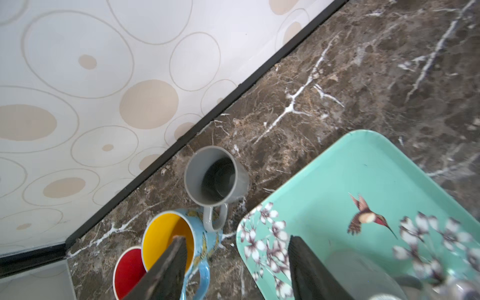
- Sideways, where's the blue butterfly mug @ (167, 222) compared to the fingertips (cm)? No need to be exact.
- Maybe 11 centimetres left.
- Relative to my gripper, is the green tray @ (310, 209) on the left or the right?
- It's right for the green tray.
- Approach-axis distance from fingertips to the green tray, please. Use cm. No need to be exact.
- 15 centimetres forward.
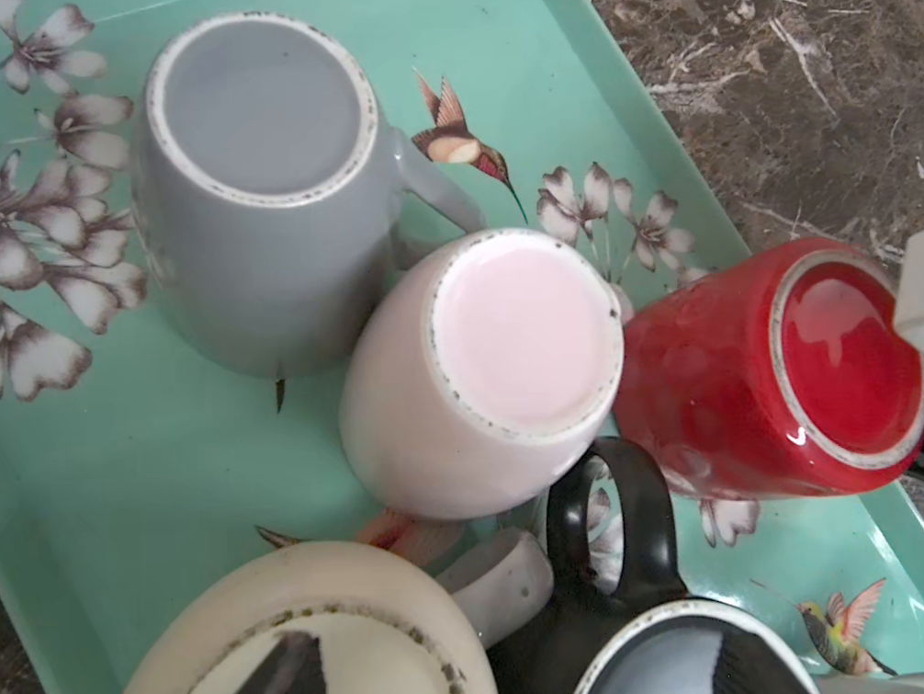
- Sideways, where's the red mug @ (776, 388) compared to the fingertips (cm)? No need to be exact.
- Maybe 8 centimetres right.
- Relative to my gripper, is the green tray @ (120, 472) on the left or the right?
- It's left for the green tray.
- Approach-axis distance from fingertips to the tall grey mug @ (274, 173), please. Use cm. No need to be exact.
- 8 centimetres forward.
